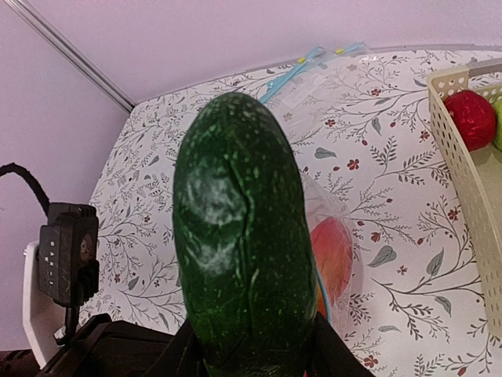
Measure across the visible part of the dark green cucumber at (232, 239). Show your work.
Physical size ~ 3.4 cm
Endpoints: (176, 248), (307, 228)
Size in the image = sqrt((307 - 176)**2 + (248 - 228)**2) = 133 px
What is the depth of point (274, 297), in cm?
6.0
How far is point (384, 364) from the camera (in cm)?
20.8
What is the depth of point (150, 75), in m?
0.625
